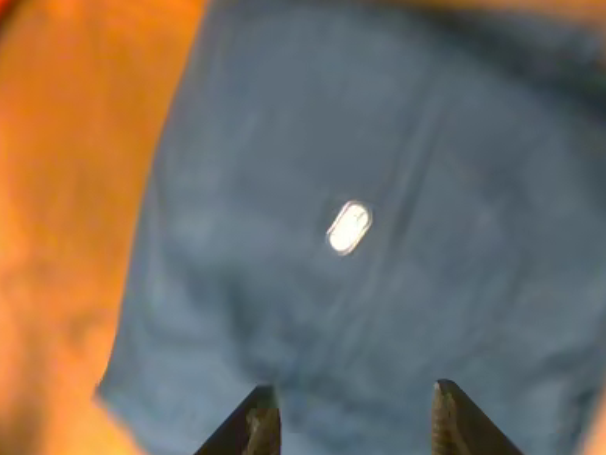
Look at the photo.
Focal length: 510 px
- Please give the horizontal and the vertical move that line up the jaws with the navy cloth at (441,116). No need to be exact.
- 4 cm right, then 2 cm up
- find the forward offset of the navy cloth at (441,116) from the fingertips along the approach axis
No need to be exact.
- 19 cm
